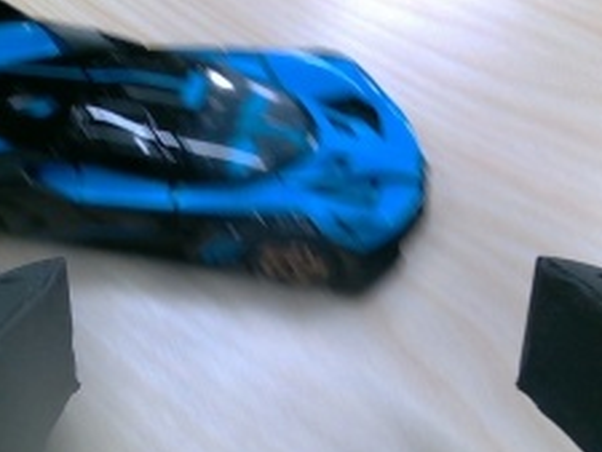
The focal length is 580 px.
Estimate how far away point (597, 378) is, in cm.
7.6
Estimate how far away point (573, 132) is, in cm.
18.3
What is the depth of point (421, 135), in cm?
18.4
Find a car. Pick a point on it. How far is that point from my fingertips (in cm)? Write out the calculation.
Where the fingertips would meet: at (291, 287), depth ~ 11.2 cm
Car: at (223, 156), depth ~ 14.7 cm
Ahead = object depth - fingertip depth = 14.7 - 11.2 = 3.5 cm
Right of the fingertips ~ -1.4 cm
Down from the fingertips ~ -3.1 cm
Total distance = sqrt(ahead**2 + right**2 + down**2) = sqrt(3.5**2 + (-1.4)**2 + (-3.1)**2) = 4.9 cm
